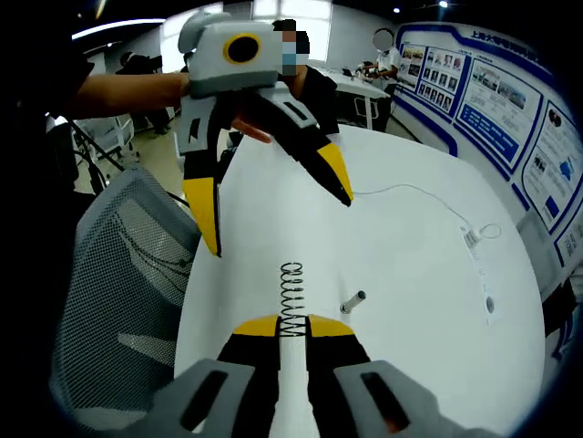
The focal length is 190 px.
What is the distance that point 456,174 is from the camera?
0.55 metres

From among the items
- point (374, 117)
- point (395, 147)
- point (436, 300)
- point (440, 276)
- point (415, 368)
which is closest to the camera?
point (415, 368)

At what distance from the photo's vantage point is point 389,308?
241mm

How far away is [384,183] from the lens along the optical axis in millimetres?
425

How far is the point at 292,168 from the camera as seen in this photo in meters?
0.43

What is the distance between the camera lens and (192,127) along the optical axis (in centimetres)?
11.1

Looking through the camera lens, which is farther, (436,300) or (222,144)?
(222,144)

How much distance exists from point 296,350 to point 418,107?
3773 millimetres

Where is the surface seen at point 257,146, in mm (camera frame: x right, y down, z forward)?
(-101, -217, 486)

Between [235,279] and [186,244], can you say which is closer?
[235,279]

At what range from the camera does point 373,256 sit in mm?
296

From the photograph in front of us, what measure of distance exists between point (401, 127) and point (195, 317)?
13.815ft

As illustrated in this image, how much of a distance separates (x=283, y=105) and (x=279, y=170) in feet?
0.93

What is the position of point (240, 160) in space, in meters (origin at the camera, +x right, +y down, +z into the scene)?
(-0.132, -0.162, 0.440)

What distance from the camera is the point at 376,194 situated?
0.40 m

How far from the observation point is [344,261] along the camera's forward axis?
288mm

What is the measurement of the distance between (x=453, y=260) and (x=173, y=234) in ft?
1.75

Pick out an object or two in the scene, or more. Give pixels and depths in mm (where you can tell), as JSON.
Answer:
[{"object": "spring", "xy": [290, 296], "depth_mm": 249}, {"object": "mesh chair", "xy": [119, 275]}, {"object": "pin", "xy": [352, 302], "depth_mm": 209}]
